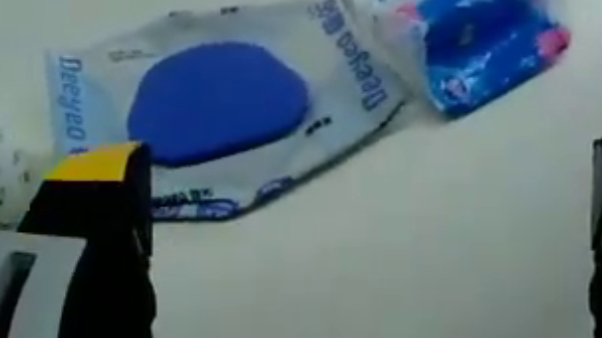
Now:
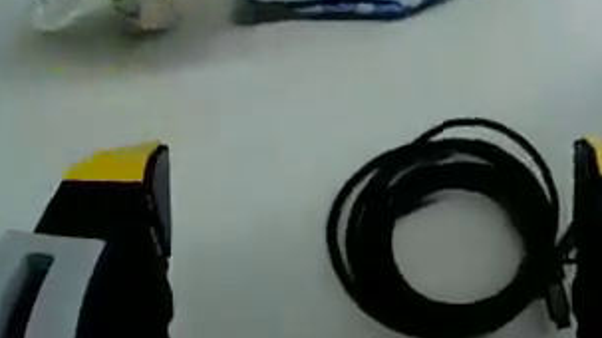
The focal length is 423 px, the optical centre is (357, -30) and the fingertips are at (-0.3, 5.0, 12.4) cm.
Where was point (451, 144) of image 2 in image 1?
out of view
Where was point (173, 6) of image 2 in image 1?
[5, 213]
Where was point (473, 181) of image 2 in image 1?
out of view
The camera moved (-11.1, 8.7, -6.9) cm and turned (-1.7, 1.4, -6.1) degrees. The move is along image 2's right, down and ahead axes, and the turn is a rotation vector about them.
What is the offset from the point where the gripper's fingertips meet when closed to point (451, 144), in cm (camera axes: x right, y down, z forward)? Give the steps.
Same point in image 1: out of view, so can't triangulate
Depth ≈ 19.8 cm
Right of the camera ≈ 4.8 cm
Down from the camera ≈ 8.8 cm
Offset = (right, down, depth) - fingertips = (4.8, 8.8, 19.8) - (-0.3, 5.0, 12.4) = (5.1, 3.8, 7.4) cm
Between the fingers? no
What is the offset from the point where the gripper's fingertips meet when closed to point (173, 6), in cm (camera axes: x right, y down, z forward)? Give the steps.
Same point in image 1: (5, 213)
Lens distortion: too large to triangulate
Depth ≈ 20.8 cm
Right of the camera ≈ -9.7 cm
Down from the camera ≈ 1.9 cm
Offset = (right, down, depth) - fingertips = (-9.7, 1.9, 20.8) - (-0.3, 5.0, 12.4) = (-9.4, -3.1, 8.4) cm
Between the fingers? no
